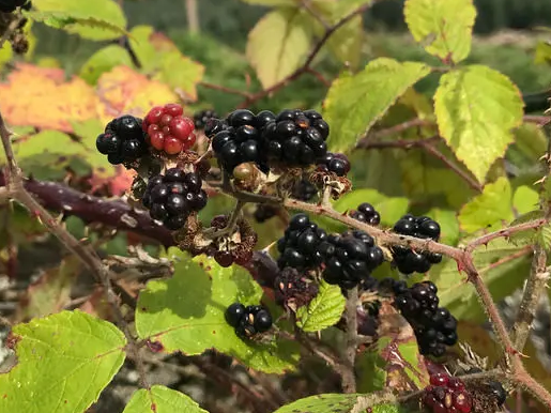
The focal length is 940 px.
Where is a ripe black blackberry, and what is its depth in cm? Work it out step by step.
Location: (425, 317)
Endpoints: (403, 280), (446, 349)
Apparent span = sqrt((446 - 403)^2 + (349 - 280)^2) = 81 px
Physical span ≈ 2.3 cm
Depth = focal length * physical span / apparent span = 940 * 2.3 / 81 = 26.7 cm
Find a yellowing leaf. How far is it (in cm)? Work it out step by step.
Location: (477, 116)
Endpoints: (473, 64), (484, 180)
Apparent span = sqrt((484 - 473)^2 + (180 - 64)^2) = 117 px
Physical span ≈ 4.3 cm
Depth = focal length * physical span / apparent span = 940 * 4.3 / 117 = 34.5 cm
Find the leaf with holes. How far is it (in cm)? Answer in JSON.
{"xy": [28, 396], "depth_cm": 25.2}
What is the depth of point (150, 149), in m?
0.228
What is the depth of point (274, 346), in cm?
26.4
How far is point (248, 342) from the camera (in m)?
0.264
